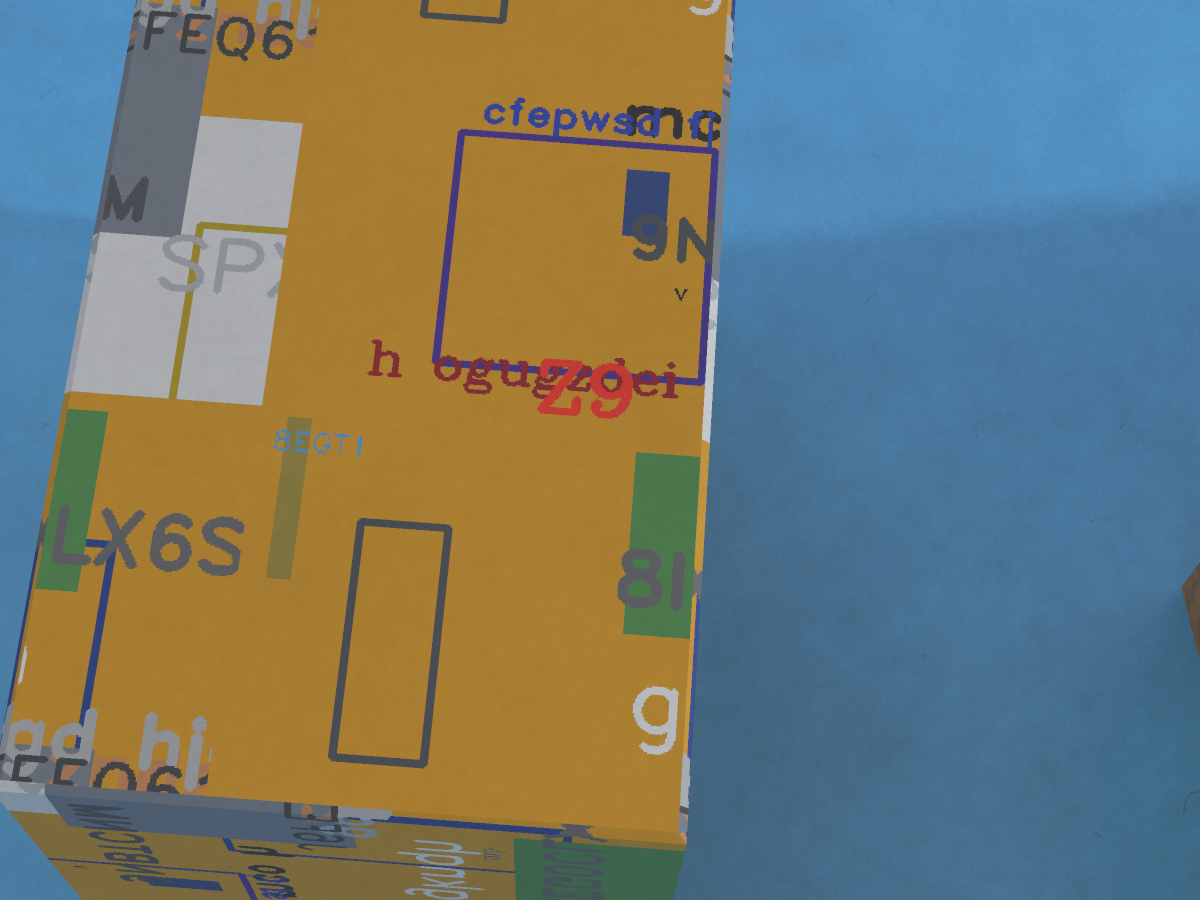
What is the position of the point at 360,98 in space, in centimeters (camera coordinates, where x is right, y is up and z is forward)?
(-2.4, 3.5, 22.7)

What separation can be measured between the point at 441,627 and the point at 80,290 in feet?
0.875

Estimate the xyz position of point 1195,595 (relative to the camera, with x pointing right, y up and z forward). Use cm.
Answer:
(11.1, -2.7, 42.5)

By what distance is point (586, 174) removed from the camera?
0.736 feet

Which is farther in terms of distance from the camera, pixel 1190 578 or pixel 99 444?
pixel 1190 578

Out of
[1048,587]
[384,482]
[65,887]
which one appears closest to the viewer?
[384,482]

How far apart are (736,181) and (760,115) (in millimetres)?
17

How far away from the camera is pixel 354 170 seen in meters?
0.224

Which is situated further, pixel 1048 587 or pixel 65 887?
pixel 1048 587

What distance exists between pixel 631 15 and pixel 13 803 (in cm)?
9.8

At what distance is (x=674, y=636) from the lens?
20.5cm

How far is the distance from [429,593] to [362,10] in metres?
0.063

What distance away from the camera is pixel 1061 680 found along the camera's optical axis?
42.5cm

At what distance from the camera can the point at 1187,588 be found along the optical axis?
0.430 m

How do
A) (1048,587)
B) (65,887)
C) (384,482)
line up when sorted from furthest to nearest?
(1048,587) > (65,887) > (384,482)

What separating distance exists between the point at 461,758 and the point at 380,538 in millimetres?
22

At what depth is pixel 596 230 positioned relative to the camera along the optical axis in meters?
0.222

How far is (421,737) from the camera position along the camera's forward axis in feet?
0.660

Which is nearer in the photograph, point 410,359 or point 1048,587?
point 410,359

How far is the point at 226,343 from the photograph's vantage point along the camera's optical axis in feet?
0.709

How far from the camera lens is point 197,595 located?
8.11 inches

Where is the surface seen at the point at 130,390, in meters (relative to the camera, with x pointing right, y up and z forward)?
(-0.044, 0.006, 0.214)

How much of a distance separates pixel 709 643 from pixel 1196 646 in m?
0.091
